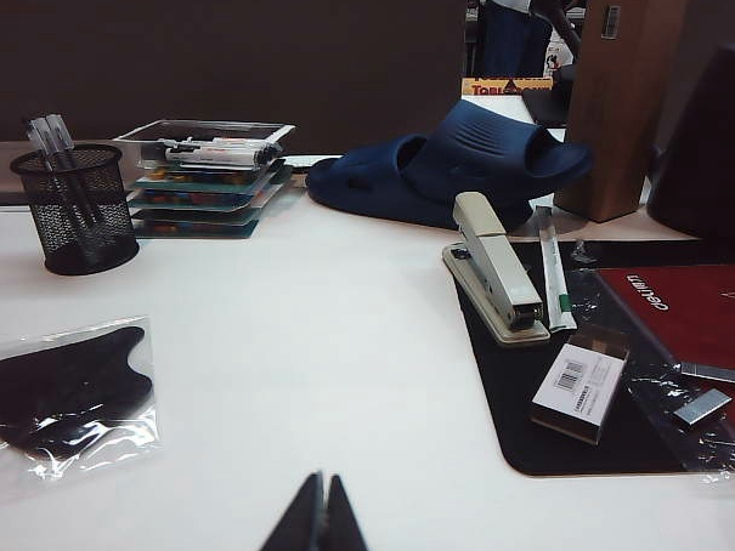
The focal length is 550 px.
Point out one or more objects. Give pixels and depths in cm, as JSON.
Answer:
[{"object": "mask", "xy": [64, 391], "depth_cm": 36.4}]

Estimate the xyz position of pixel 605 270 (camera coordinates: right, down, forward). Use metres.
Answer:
(0.210, -0.005, 0.487)

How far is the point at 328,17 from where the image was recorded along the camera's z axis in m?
0.675

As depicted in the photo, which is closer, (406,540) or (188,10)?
(406,540)

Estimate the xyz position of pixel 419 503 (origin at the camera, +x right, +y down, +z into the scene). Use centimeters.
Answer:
(2.7, 11.6, 28.2)

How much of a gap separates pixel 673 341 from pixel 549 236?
188 mm

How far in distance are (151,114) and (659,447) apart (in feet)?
2.276

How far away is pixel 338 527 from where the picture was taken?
0.083m

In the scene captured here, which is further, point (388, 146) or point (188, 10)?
point (188, 10)

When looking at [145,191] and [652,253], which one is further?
[145,191]

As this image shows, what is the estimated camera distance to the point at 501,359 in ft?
1.252

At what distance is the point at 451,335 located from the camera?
41.2 centimetres

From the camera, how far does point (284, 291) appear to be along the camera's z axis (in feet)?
1.566

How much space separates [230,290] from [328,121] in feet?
1.136

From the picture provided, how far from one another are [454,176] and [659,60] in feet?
0.747

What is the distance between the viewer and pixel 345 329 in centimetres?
42.3

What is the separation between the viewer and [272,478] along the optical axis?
29.8 cm

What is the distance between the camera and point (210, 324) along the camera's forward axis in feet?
1.418
